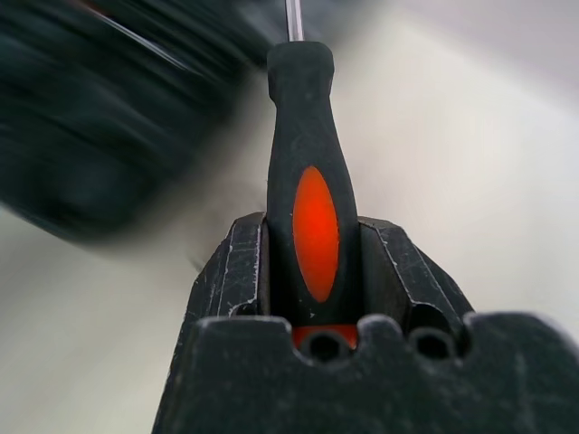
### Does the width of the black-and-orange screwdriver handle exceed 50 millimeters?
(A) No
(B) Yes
(A) No

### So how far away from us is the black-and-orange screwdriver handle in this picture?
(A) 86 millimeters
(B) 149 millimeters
(A) 86 millimeters

